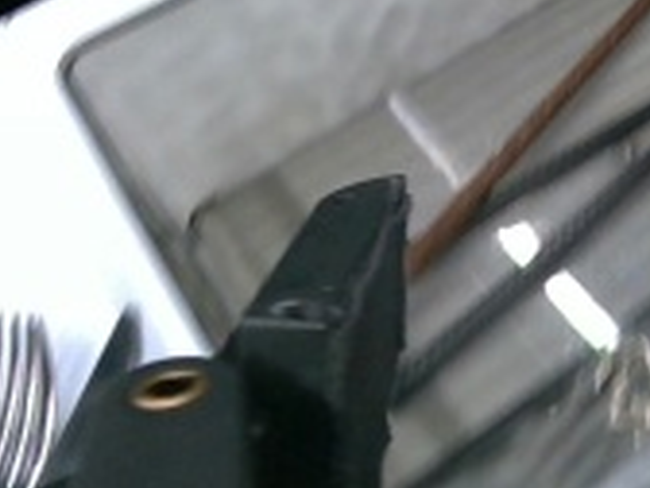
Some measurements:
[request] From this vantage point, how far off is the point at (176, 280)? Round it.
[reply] About 19 cm
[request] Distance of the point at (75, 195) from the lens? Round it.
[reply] About 31 cm
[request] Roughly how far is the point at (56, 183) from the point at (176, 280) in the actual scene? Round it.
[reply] About 15 cm
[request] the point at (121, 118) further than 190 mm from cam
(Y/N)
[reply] Y
